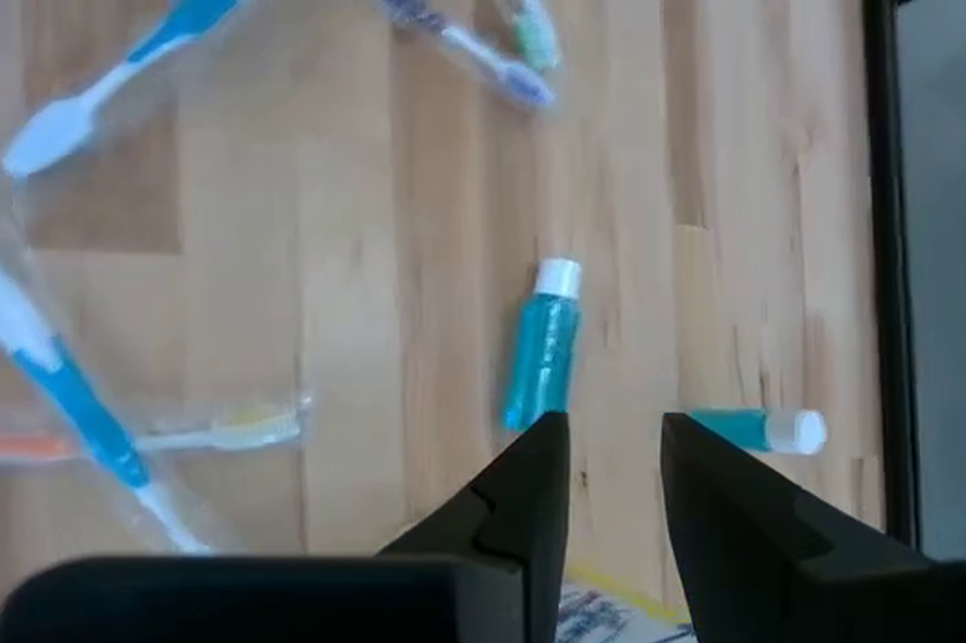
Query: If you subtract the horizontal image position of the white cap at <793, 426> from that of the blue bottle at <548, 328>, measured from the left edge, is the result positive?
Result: no
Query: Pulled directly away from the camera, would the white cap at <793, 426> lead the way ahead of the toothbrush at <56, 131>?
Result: yes
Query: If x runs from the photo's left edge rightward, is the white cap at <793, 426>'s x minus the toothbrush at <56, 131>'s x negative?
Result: no
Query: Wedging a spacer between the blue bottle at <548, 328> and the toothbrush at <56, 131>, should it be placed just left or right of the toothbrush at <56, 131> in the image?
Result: right
